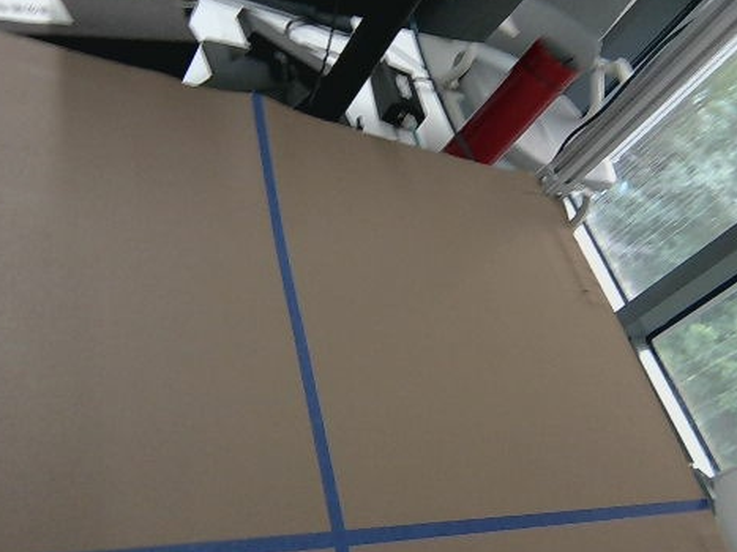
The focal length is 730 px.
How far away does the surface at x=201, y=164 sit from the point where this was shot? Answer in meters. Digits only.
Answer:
0.582
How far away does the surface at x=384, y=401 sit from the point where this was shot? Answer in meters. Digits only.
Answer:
0.545
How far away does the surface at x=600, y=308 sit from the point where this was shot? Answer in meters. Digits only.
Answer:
0.777
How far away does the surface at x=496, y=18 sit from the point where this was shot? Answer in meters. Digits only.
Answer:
0.915
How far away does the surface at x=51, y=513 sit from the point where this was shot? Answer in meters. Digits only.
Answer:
0.382
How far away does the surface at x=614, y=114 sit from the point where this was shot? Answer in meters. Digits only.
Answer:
0.782
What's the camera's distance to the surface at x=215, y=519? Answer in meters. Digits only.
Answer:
0.426
